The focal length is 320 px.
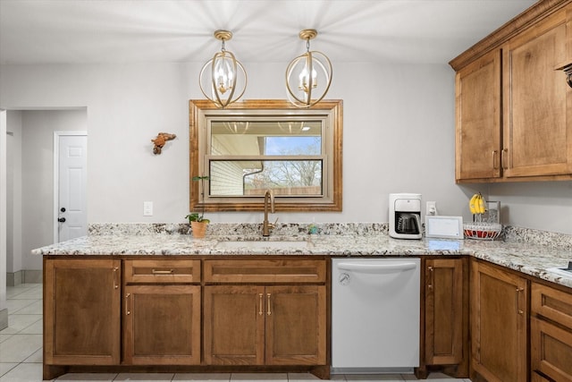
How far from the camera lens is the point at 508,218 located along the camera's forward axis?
102 inches

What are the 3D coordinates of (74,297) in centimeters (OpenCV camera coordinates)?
(-139, 70, 212)

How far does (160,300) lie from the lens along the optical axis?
2.12 meters

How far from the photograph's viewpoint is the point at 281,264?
83.3 inches

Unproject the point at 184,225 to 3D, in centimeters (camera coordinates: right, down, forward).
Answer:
(-86, 30, 274)

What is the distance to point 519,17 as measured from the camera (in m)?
1.96

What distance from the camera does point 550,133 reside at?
183cm

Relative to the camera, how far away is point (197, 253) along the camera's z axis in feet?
6.89

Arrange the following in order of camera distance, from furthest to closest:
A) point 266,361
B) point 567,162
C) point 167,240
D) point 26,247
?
point 26,247 → point 167,240 → point 266,361 → point 567,162

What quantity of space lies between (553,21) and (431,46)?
0.78 m

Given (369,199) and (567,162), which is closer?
(567,162)

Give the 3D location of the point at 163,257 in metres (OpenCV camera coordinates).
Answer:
(-0.81, 0.43, 2.12)

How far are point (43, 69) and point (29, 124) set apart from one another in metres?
1.81

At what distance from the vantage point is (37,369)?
2240 mm

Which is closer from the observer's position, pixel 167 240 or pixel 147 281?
pixel 147 281

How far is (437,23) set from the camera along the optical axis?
2.14m

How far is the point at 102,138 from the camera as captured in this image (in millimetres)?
2746

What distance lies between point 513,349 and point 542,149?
114 cm

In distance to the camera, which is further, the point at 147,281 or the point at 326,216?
the point at 326,216

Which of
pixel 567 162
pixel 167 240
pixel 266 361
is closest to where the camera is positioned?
pixel 567 162

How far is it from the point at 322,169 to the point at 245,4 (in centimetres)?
139

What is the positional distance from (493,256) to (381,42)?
64.8 inches

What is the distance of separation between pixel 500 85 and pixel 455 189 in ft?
2.98
